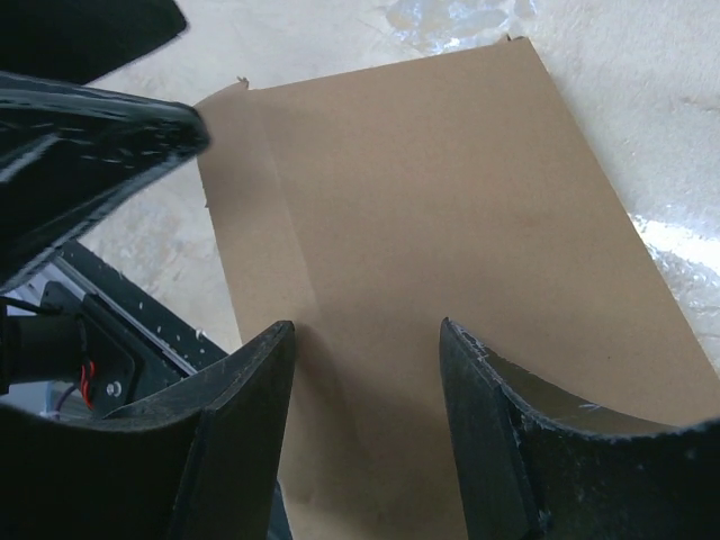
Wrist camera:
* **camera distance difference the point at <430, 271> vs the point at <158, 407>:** 3.5 in
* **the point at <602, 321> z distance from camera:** 6.5 in
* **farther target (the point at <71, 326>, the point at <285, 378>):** the point at <71, 326>
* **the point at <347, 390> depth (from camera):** 5.8 in
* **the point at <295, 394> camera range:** 5.8 in
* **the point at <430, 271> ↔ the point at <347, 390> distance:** 2.1 in
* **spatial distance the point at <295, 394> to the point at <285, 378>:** 0.7 in
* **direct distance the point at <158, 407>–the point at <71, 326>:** 16.8 in
